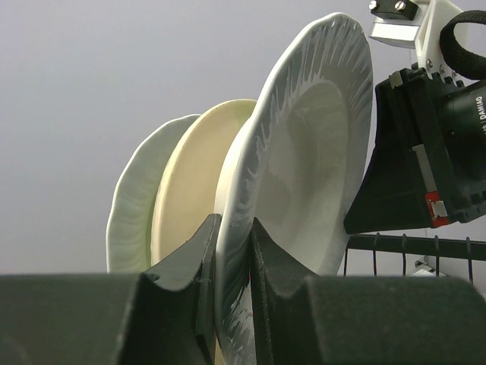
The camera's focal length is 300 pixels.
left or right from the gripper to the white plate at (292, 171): right
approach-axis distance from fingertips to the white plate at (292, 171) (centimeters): 6.2
